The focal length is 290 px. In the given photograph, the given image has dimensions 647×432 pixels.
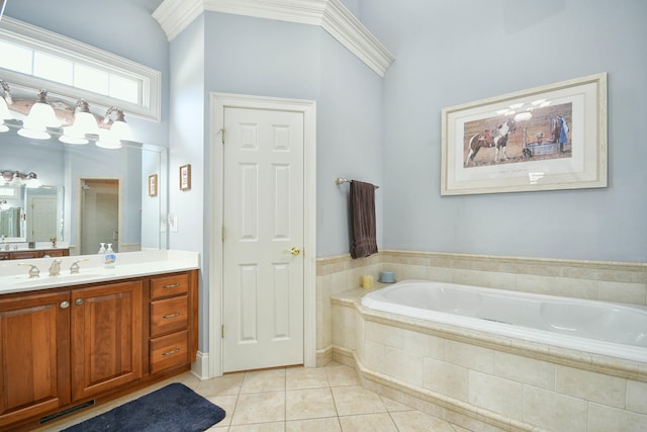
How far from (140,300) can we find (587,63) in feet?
12.1

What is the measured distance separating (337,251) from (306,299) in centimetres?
50

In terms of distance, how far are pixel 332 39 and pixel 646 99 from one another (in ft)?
7.69

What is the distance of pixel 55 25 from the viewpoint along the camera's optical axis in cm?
212

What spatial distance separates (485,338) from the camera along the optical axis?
1.61 m

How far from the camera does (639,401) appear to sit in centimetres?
128

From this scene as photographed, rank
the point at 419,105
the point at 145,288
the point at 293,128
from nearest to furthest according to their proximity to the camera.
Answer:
the point at 145,288 < the point at 293,128 < the point at 419,105

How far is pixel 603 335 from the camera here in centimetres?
198

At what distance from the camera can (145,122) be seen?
2.54 metres

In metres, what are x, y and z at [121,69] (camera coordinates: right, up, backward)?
(-1.68, 1.22, -2.42)

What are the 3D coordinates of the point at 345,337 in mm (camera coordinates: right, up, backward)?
(182, -1016, -2434)

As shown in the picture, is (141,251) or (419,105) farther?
(419,105)

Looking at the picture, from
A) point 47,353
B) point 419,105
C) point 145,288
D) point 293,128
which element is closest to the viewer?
point 47,353

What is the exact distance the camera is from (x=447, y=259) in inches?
110

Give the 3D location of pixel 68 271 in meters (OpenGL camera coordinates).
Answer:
(-1.85, -0.40, -2.10)

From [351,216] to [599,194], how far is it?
1.88 m

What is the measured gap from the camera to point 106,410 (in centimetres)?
182

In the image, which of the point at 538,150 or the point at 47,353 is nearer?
the point at 47,353

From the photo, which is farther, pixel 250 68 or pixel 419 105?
pixel 419 105

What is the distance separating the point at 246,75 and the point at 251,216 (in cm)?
112

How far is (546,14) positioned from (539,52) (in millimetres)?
291

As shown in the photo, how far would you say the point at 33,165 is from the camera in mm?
2008

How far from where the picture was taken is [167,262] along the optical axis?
8.17 feet
